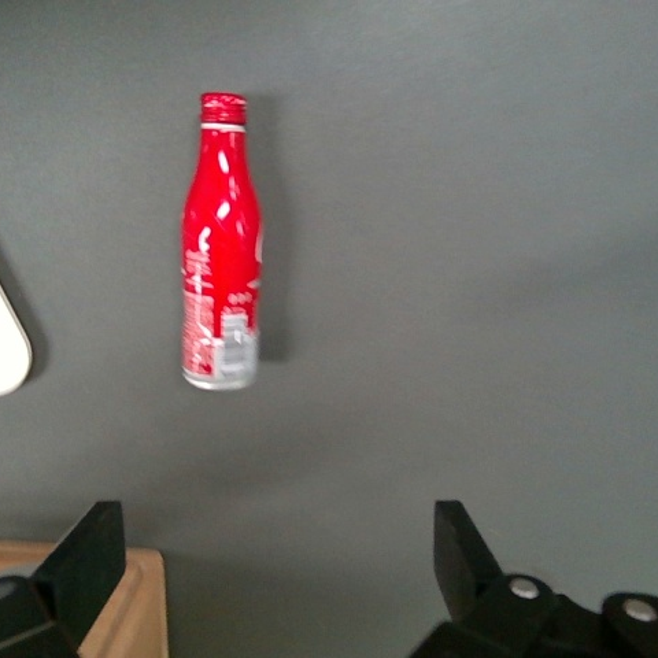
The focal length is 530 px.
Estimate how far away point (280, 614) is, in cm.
47.1
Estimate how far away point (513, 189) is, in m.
0.357
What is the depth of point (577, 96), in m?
0.339
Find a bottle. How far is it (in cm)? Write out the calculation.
Position in the image: (222, 233)
Edges: (222, 92), (222, 390)
Span in the image = 390 - 92 = 298 px
Real span: about 18.5 cm
Depth = focal length * real span / span in the image = 530 * 18.5 / 298 = 32.9 cm
